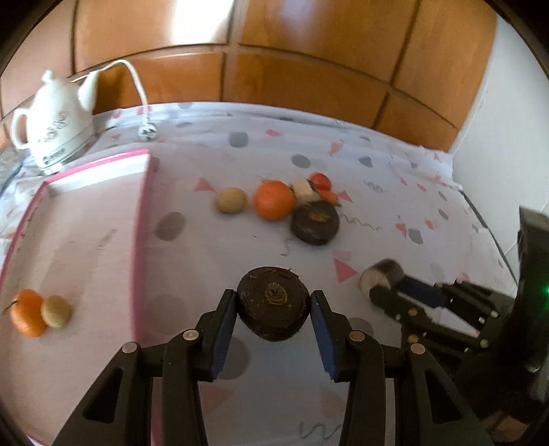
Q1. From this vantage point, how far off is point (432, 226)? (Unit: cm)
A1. 28.1 centimeters

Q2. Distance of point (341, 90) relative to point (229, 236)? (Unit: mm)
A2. 440 millimeters

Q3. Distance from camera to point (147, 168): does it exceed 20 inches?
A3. no

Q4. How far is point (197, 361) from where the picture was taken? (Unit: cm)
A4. 6.8 centimeters

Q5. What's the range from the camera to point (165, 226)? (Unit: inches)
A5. 7.0 inches

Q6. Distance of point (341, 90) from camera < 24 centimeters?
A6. no

